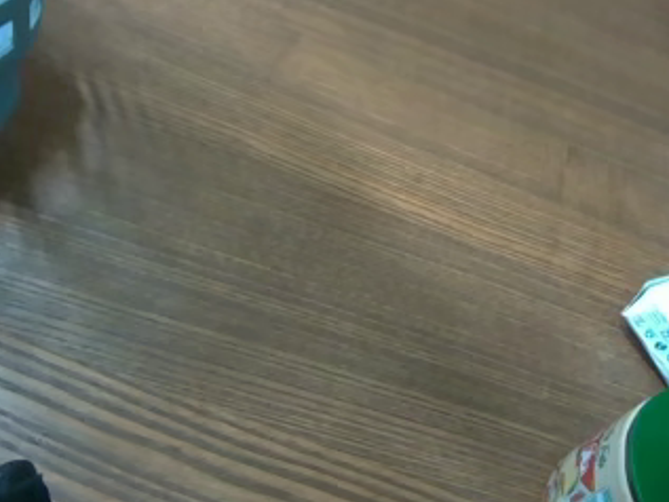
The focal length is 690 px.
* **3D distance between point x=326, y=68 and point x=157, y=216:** 0.13 metres.
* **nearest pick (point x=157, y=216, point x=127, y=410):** Point x=127, y=410.
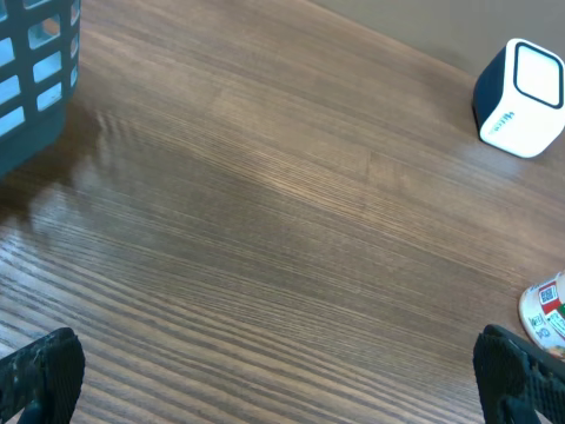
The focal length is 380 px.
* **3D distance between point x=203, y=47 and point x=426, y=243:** 0.30 metres.
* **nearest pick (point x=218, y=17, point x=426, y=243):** Point x=426, y=243.
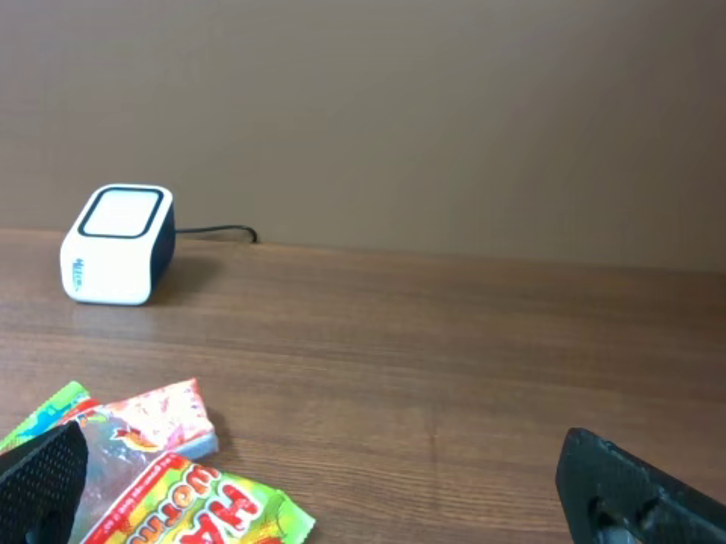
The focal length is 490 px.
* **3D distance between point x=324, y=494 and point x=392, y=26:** 0.46 metres.
